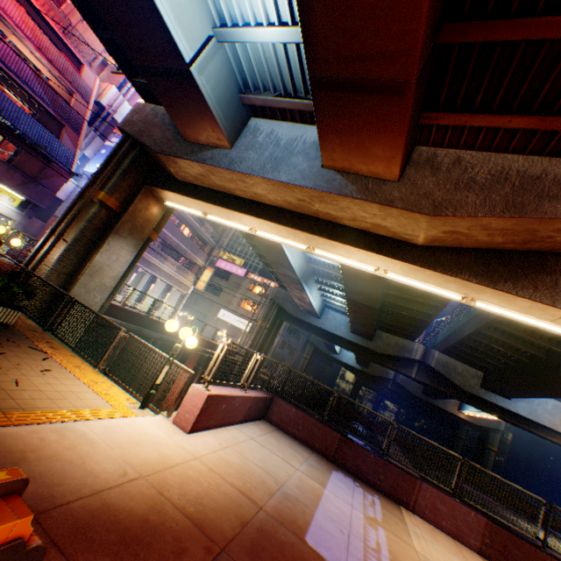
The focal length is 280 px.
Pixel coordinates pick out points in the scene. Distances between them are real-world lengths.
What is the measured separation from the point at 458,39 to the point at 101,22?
11.2 metres

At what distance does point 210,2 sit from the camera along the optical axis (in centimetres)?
693

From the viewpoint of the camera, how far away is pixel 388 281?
16.2 m

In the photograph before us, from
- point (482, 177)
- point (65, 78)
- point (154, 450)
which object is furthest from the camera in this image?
point (65, 78)

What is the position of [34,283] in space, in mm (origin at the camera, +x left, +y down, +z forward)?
(8190, 102, 9344)

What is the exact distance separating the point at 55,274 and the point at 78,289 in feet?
2.96

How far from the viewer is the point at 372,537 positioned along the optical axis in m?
5.76

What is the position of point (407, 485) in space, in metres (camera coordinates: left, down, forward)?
(-4.10, 6.63, 9.09)

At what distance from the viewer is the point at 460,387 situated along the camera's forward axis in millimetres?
23562

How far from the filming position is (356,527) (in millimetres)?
5867

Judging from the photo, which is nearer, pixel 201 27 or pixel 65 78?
pixel 201 27

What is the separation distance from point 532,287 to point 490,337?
13932 mm

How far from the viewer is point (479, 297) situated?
7680mm

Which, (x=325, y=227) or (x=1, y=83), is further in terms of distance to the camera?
(x=1, y=83)

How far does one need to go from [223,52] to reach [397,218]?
21.8ft

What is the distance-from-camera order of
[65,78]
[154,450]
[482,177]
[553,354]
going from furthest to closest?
[65,78], [553,354], [482,177], [154,450]

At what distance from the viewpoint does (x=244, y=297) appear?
45969 mm

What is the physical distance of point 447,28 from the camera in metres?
5.11

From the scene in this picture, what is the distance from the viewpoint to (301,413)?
10695 millimetres

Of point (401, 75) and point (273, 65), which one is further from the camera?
point (273, 65)

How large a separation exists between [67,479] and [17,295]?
8805mm

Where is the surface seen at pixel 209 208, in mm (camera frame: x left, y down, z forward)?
(2810, -2844, 11031)

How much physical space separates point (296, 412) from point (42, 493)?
8.85 metres
